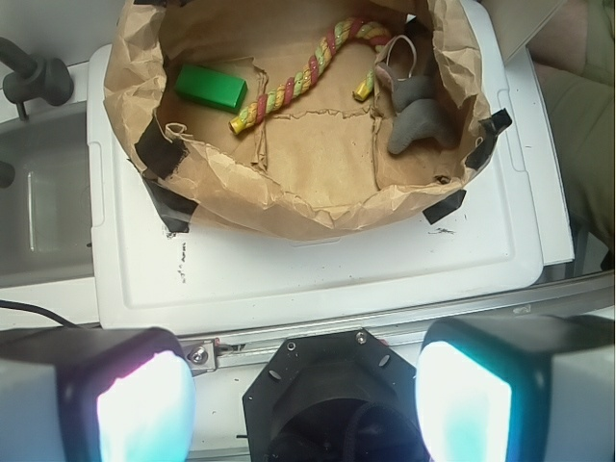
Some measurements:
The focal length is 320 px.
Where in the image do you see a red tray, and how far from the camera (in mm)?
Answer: no red tray in view
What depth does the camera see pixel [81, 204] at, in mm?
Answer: 346
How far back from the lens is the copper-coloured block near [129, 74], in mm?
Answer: not in frame
